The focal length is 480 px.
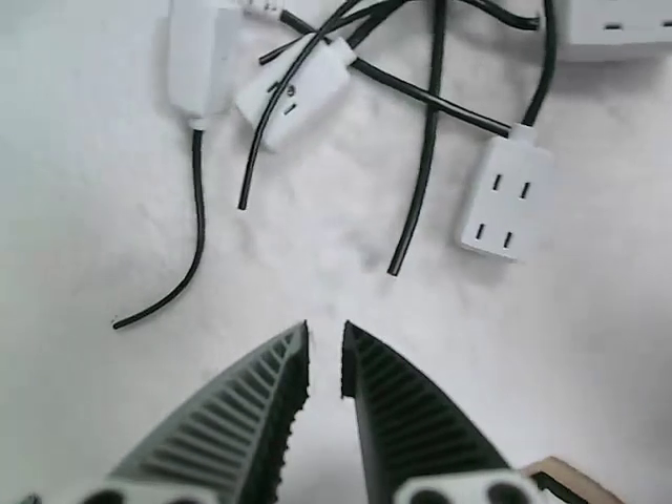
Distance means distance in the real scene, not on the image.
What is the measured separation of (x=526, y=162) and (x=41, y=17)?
0.23 m

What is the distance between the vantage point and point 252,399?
10.1 centimetres

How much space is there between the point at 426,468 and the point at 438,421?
0.01 m

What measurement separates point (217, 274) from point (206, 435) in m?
0.14

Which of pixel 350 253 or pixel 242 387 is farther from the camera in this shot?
pixel 350 253

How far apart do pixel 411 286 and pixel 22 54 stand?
0.707 feet

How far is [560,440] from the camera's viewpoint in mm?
223

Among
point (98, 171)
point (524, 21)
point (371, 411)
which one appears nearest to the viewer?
point (371, 411)

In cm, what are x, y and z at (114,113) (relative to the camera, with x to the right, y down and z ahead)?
(-10.1, -6.3, 22.8)

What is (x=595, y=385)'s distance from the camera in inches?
8.50

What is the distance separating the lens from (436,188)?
0.693 ft

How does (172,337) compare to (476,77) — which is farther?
(172,337)

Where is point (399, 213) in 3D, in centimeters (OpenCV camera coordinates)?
(3.2, -1.5, 21.5)

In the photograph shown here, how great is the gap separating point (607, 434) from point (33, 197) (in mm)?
298

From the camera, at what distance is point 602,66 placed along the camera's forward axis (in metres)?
0.19

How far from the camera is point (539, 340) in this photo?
21.7cm

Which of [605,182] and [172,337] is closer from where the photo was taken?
[605,182]

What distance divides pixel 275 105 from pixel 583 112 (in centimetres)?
12.7

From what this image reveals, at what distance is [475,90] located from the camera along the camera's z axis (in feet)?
0.67

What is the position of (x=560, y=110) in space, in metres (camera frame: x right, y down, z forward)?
(0.097, -0.056, 0.199)

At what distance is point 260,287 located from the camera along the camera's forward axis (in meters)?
0.23

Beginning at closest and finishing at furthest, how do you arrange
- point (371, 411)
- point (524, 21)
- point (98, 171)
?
1. point (371, 411)
2. point (524, 21)
3. point (98, 171)

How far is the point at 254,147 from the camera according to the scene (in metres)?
0.20
